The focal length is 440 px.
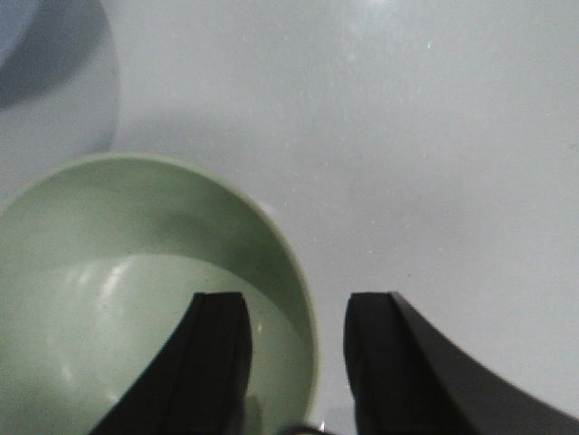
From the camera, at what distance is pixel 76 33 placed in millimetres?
217

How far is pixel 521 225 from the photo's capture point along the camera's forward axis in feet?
0.637

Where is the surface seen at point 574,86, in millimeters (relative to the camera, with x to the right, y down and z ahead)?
(125, -52, 195)

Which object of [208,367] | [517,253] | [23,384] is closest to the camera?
[208,367]

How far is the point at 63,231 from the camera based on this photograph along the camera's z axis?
167mm

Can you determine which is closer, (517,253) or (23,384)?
(23,384)

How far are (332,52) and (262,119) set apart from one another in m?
0.044

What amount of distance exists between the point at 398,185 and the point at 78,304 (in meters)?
0.146

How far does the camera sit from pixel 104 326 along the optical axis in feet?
0.623

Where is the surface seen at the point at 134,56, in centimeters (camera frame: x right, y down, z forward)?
(-7.3, -7.2, 21.4)

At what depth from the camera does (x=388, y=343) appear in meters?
0.092

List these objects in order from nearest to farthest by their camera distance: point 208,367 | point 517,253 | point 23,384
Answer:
point 208,367 → point 23,384 → point 517,253

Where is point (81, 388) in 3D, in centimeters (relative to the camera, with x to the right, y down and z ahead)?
(-8.3, 7.3, 18.3)

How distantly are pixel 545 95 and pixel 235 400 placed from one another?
186 millimetres

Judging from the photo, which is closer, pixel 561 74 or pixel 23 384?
pixel 23 384

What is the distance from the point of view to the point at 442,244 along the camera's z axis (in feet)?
0.646

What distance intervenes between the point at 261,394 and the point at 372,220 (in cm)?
8.7

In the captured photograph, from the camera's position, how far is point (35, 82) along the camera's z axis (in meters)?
0.218

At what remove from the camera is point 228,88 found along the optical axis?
21.0 cm

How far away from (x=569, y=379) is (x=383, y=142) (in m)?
0.127

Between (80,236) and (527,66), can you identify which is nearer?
(80,236)

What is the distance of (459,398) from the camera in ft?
0.231

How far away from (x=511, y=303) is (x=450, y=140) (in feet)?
0.246
